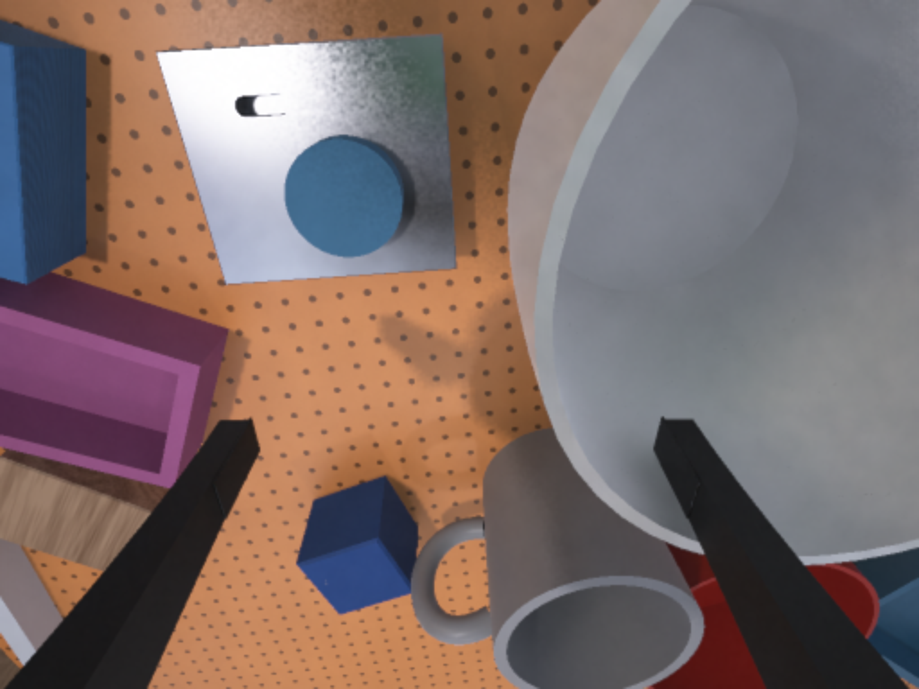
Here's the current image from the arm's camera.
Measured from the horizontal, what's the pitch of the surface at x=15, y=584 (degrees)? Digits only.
90
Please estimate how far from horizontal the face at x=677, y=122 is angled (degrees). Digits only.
0
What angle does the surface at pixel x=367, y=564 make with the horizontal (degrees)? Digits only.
0
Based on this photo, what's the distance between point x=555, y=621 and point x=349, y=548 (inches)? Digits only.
3.7
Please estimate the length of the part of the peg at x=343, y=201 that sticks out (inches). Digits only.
0.4
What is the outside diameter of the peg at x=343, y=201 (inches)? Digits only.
1.3
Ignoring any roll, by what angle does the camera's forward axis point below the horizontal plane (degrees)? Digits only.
61
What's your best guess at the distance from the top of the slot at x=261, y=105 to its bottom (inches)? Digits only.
0.4
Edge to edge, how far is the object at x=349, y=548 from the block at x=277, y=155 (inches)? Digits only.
4.2
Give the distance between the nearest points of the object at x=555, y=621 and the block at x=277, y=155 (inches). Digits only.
3.7
